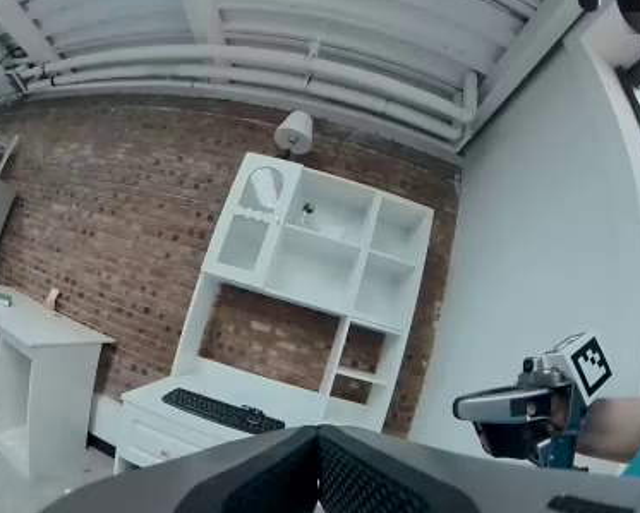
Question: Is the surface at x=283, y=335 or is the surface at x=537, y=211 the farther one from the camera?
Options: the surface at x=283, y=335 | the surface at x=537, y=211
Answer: the surface at x=283, y=335

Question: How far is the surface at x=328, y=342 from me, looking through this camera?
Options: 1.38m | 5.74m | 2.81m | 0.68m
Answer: 1.38m

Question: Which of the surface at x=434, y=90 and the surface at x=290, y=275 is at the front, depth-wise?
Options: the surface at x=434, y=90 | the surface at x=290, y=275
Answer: the surface at x=290, y=275

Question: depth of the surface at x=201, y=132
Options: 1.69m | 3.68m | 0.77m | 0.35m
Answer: 1.69m

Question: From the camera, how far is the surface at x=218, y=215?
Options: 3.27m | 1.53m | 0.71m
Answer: 1.53m

